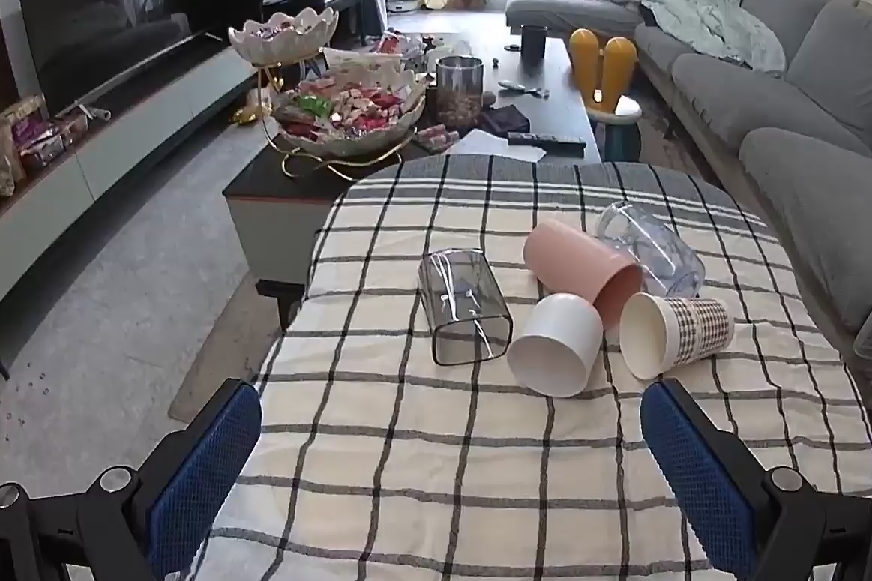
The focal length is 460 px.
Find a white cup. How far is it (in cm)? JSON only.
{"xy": [558, 347], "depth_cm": 32.9}
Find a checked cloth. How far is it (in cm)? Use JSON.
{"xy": [456, 531], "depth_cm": 27.4}
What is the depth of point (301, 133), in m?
0.746
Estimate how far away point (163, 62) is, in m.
1.757
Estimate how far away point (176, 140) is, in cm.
164.9
